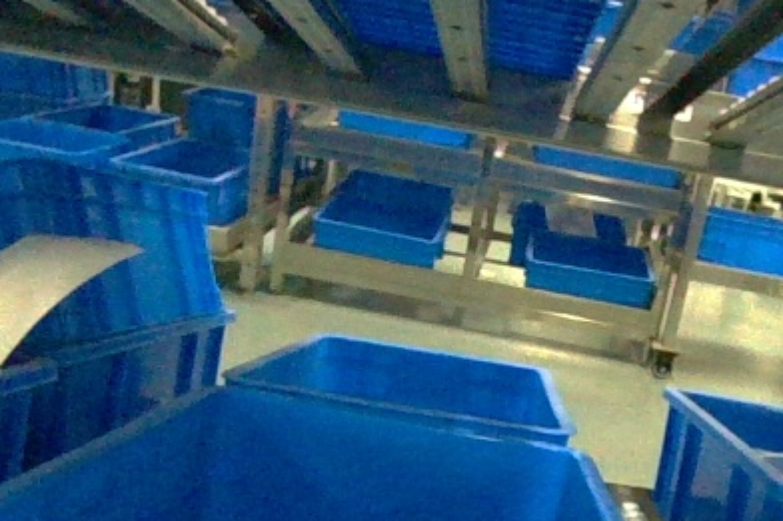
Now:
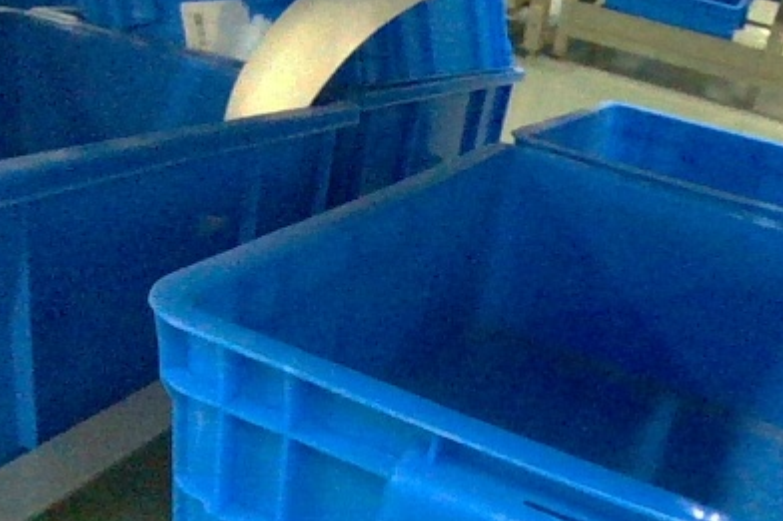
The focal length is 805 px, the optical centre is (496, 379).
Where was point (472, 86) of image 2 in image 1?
[182, 332]
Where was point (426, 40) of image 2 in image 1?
[130, 293]
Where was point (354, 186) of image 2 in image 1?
[58, 442]
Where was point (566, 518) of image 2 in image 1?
out of view
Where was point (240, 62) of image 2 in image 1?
out of view
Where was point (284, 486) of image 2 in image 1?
out of view
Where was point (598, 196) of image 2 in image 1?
[310, 426]
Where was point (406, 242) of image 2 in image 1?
[111, 495]
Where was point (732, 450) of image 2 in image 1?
out of view
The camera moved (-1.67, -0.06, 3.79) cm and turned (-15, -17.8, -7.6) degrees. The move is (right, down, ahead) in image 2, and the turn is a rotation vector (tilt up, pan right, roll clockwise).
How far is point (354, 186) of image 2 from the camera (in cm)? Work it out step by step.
Match in image 1: (58, 442)
Lens distortion: small
Corrected for the turn = (58, 442) rotated by (15, 17.8, 7.6) degrees = (347, 195)
Disparity in y = 195 - 186 = 9 px, too small to triangulate
Estimated depth: about 71.5 cm
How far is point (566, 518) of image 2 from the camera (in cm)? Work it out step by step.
Match in image 1: out of view, so can't triangulate
Estimated depth: about 24.0 cm
